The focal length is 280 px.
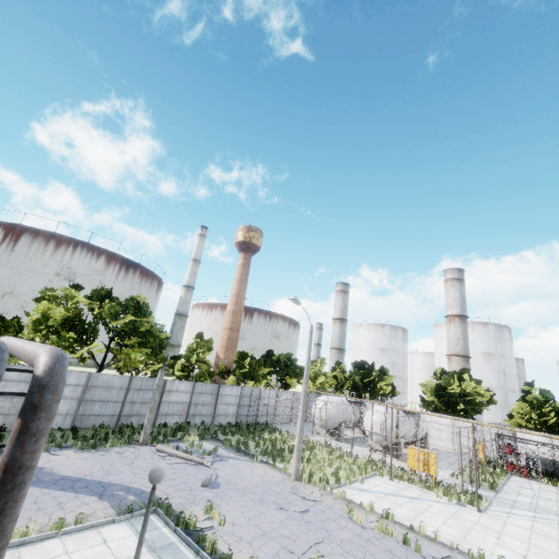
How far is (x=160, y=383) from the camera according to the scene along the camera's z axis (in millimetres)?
19357

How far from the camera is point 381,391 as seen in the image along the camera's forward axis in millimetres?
41626

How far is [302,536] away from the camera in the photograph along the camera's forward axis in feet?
34.2

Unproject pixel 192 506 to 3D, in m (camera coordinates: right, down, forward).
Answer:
(-3.55, 9.24, 11.44)

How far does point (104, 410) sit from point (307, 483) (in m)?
15.2

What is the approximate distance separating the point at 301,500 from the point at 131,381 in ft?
50.4

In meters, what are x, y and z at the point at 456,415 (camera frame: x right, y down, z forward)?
(22.62, 17.51, 36.08)

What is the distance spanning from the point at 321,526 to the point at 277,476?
211 inches

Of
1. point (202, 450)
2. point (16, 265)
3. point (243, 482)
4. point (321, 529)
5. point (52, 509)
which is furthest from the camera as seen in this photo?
point (16, 265)

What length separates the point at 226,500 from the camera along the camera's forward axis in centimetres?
1242

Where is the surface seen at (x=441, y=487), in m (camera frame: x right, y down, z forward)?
(10.64, 13.72, 18.54)

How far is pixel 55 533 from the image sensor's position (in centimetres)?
845

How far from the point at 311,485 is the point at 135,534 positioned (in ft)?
31.3

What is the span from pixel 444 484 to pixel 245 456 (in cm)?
1398

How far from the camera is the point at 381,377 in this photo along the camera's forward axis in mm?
41884

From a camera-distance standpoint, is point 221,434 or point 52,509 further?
point 221,434

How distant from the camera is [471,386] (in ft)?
119

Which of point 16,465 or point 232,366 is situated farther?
point 232,366

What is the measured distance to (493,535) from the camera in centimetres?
1293

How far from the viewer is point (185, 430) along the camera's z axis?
22.9m

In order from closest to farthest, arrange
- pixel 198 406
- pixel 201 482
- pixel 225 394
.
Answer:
pixel 201 482
pixel 198 406
pixel 225 394

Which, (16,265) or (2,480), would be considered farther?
(16,265)

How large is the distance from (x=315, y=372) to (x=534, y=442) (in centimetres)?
2597
